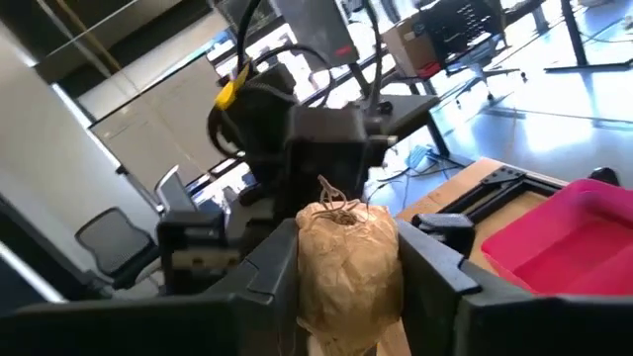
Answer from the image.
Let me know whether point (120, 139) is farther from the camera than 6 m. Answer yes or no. No
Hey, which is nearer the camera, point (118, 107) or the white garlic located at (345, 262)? The white garlic located at (345, 262)
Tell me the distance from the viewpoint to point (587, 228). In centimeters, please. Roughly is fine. ~46 cm
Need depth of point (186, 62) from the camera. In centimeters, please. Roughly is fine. ~305 cm
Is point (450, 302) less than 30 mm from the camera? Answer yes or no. No
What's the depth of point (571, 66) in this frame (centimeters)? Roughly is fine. ~297 cm
